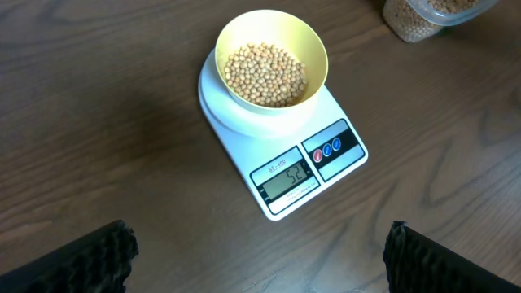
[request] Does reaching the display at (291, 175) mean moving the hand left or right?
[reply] right
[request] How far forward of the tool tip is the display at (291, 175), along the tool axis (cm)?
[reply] 19 centimeters
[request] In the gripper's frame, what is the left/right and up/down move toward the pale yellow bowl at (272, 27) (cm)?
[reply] right by 1 centimeter / up by 6 centimeters
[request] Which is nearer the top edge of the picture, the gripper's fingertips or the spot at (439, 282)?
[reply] the gripper's fingertips
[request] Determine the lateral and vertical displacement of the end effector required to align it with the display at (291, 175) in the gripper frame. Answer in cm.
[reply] right by 3 centimeters, then down by 9 centimeters
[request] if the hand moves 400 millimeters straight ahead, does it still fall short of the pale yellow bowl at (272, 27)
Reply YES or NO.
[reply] NO
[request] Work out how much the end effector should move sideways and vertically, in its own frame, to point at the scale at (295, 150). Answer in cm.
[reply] right by 4 centimeters, then down by 7 centimeters
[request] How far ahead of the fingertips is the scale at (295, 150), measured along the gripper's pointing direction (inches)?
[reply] 8 inches
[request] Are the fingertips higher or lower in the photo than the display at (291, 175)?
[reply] lower
